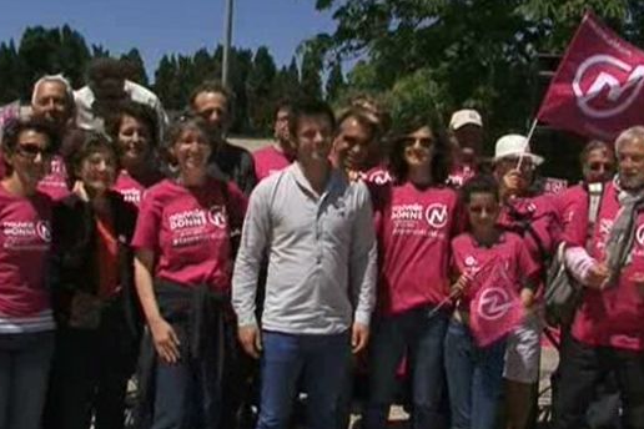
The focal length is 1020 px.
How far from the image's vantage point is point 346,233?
176 inches

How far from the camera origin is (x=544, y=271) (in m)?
4.96

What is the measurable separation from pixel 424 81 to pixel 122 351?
24.7 ft

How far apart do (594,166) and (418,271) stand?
1.30 meters

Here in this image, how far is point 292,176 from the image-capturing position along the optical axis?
4446 millimetres

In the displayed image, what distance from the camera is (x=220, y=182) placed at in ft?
15.3

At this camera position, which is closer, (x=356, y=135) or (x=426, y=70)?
(x=356, y=135)

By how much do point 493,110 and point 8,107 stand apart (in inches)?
297

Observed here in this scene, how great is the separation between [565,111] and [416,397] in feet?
5.89

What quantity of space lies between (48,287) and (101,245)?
1.21 feet

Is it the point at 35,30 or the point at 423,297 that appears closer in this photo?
the point at 423,297

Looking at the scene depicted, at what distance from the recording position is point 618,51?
5488 millimetres

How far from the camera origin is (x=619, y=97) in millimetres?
5345

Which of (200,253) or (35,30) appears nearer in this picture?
(200,253)

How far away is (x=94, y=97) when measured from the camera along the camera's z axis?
20.1 feet

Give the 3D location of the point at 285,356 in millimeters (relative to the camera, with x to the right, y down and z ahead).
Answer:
(-160, 615, 4421)

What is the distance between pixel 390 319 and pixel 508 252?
0.64 m

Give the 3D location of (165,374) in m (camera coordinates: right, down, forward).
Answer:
(-0.69, 0.70, 4.47)

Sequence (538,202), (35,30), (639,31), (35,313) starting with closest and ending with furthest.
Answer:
(35,313) → (538,202) → (639,31) → (35,30)

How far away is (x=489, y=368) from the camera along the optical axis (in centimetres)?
469

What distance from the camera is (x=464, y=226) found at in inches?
191

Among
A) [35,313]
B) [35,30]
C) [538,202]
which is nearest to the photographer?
[35,313]

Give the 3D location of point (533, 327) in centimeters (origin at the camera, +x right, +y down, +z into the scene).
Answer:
(106, 57, 510)
